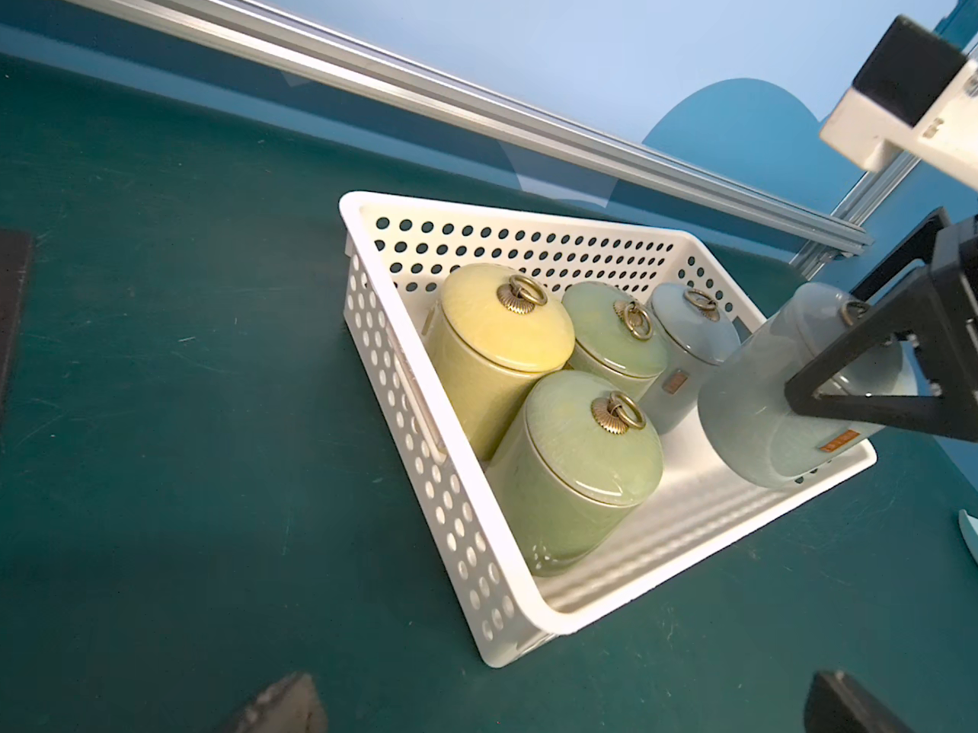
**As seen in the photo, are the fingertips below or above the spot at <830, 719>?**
above

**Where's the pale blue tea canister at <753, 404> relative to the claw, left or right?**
right

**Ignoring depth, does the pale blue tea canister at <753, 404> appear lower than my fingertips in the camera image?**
no

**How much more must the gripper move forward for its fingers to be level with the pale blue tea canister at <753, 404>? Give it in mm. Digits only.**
172

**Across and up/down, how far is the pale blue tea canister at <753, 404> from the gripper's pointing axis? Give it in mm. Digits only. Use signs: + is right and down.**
(99, 39)

